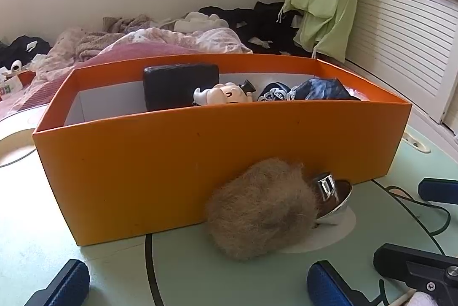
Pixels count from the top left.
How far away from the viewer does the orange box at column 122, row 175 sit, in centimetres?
Approximately 10.7 centimetres.
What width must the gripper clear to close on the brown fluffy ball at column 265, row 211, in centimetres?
Just about 5.1 centimetres.
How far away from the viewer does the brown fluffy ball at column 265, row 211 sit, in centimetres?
The depth is 10.7 centimetres.
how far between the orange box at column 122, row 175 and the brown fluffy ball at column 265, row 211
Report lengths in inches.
Best guess: 2.5 inches.
